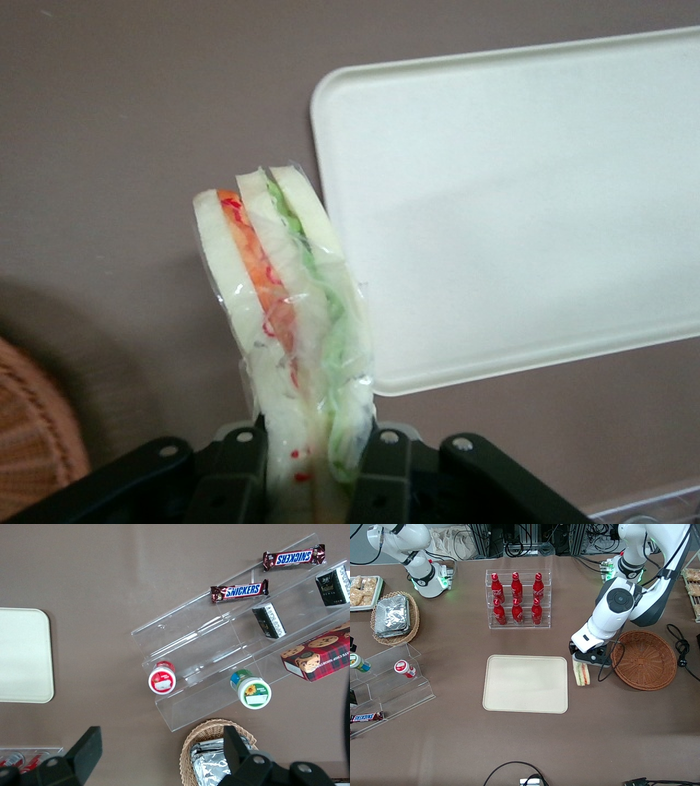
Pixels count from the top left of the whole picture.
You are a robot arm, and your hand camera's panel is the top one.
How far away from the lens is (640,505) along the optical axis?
1.301 ft

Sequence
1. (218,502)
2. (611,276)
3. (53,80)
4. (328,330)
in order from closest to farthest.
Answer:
(218,502), (328,330), (53,80), (611,276)

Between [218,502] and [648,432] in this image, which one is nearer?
[218,502]

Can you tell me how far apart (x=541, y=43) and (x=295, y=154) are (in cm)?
22.6

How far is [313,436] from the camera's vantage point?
126 millimetres

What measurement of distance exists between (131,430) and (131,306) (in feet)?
0.332

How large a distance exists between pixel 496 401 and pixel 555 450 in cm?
7.6

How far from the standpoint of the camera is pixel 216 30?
0.326 m

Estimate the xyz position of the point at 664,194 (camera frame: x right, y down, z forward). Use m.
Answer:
(0.276, -0.065, 0.373)

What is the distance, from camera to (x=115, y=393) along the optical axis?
33.8cm

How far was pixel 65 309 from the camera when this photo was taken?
0.329 m

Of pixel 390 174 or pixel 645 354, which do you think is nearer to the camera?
pixel 390 174

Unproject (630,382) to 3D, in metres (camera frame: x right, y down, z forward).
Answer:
(0.254, 0.105, 0.386)

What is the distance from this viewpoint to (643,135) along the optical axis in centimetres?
36.6

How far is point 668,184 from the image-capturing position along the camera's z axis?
372mm

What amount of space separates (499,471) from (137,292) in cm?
31.3

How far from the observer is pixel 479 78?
34.7 centimetres
